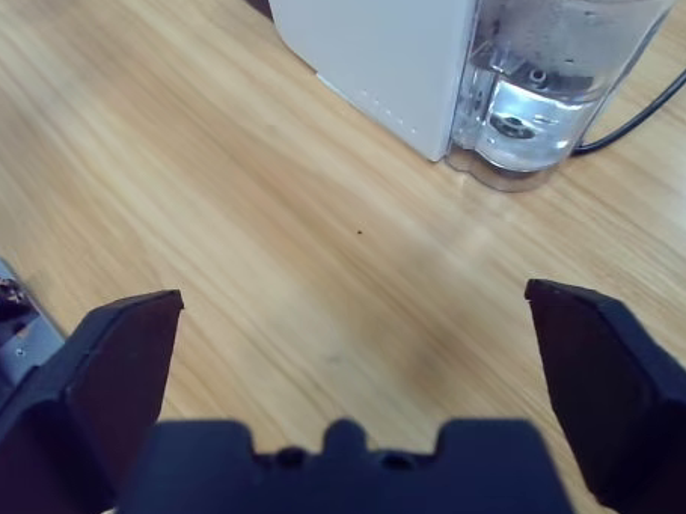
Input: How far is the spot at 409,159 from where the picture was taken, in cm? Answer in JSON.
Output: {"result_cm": 33.9}
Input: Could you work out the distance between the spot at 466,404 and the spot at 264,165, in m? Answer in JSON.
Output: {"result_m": 0.223}
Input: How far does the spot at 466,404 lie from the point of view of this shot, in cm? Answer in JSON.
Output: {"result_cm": 26.4}
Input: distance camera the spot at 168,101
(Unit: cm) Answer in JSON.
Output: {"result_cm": 38.0}
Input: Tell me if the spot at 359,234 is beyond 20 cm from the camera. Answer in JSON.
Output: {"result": true}
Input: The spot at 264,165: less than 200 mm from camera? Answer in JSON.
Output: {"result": false}
